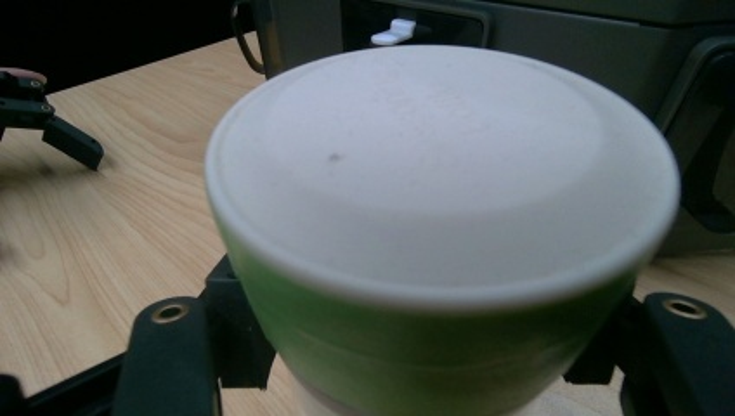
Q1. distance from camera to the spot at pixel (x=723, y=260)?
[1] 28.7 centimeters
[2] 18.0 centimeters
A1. 2

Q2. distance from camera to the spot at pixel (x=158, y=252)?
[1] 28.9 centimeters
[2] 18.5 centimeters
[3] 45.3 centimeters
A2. 2

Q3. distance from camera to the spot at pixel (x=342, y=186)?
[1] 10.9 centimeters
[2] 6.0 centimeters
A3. 2

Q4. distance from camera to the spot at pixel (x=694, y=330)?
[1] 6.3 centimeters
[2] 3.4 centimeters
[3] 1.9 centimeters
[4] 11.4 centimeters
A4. 1

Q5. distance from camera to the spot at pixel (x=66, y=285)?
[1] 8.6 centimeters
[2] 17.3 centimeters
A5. 2

